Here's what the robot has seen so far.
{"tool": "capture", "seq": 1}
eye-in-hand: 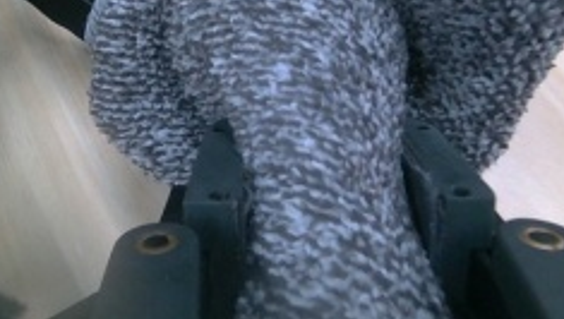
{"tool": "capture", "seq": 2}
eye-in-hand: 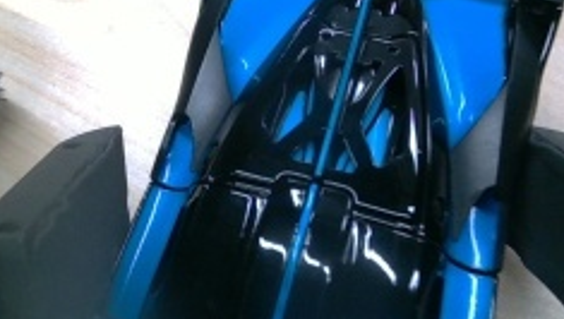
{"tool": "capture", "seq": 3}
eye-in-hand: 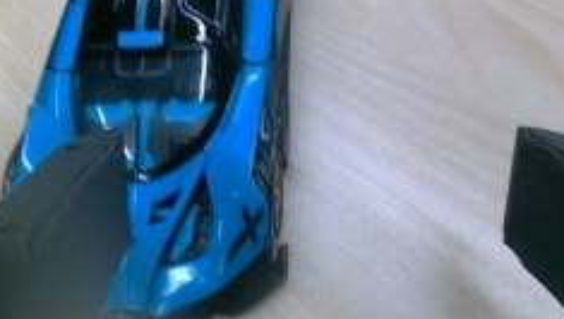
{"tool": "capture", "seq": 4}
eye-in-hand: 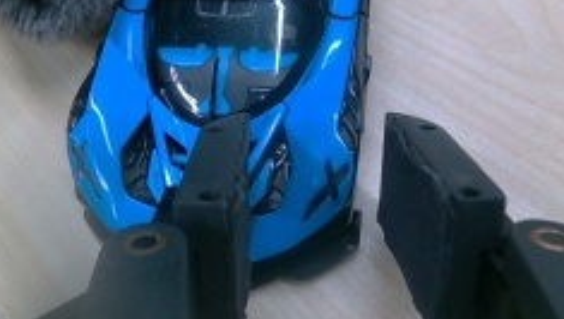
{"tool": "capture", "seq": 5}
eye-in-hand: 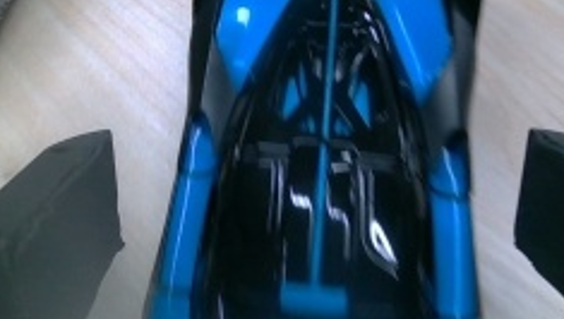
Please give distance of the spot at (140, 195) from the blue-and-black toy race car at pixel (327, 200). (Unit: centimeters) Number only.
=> 5.8
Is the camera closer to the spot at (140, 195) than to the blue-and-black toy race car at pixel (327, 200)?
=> no
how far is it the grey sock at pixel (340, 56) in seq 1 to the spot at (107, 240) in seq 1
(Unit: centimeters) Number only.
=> 9.5
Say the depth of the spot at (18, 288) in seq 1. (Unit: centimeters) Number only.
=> 14.1
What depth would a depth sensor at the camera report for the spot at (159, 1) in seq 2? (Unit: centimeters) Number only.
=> 13.8
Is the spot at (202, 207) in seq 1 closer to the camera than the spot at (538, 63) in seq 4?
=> yes
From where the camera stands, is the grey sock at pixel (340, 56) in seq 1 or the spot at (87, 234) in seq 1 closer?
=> grey sock at pixel (340, 56) in seq 1
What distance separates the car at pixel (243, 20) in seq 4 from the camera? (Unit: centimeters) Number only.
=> 12.0
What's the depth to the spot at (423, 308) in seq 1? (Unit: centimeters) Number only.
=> 7.1
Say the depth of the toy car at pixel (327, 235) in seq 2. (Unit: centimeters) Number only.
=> 7.5
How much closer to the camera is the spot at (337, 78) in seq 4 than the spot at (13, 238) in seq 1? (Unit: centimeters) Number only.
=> 3.1
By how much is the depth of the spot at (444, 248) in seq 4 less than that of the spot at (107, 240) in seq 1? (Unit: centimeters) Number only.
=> 7.2
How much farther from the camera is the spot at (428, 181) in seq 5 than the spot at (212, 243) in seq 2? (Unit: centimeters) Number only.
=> 2.8
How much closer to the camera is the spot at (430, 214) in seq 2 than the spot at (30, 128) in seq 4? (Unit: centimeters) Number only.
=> 7.1
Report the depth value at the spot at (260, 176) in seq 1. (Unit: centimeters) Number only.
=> 7.7
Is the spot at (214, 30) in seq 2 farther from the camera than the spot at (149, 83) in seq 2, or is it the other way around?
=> spot at (149, 83) in seq 2
